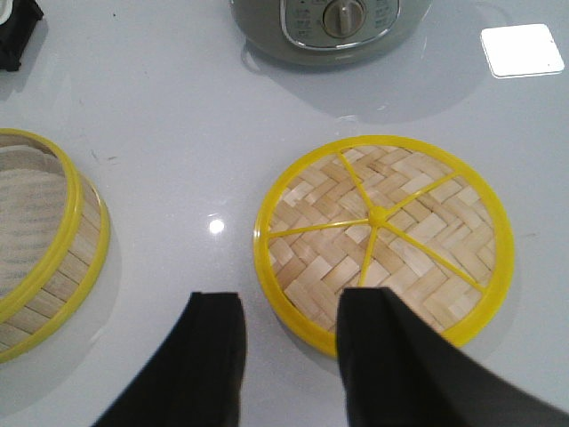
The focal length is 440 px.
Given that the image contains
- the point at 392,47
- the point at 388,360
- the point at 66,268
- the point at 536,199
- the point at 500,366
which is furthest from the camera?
the point at 392,47

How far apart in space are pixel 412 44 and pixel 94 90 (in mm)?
396

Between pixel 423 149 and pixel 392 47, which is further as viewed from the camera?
pixel 392 47

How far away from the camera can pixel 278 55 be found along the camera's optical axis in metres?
0.503

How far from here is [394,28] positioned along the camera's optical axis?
0.471 m

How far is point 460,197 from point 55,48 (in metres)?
0.557

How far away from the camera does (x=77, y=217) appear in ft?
1.254

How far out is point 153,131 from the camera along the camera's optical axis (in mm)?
505

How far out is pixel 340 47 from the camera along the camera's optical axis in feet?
1.522

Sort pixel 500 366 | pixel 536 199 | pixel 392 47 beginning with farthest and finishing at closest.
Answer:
pixel 392 47 > pixel 536 199 > pixel 500 366

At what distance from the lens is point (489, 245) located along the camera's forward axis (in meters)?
0.363

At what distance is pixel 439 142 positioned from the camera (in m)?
0.451

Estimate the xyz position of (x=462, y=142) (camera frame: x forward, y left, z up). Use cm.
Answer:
(44.7, -18.4, 6.1)

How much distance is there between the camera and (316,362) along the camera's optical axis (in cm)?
35.3

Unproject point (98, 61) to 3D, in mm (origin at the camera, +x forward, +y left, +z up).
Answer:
(581, 241, 186)

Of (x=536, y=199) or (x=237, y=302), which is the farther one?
(x=536, y=199)

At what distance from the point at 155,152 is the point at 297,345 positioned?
0.866 feet

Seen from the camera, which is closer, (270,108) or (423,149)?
(423,149)

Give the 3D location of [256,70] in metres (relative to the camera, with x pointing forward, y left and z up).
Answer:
(0.538, 0.031, 0.162)

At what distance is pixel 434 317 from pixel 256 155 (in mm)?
241

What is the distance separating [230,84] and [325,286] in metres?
0.292

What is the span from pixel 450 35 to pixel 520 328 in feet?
1.148

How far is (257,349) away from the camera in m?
0.364
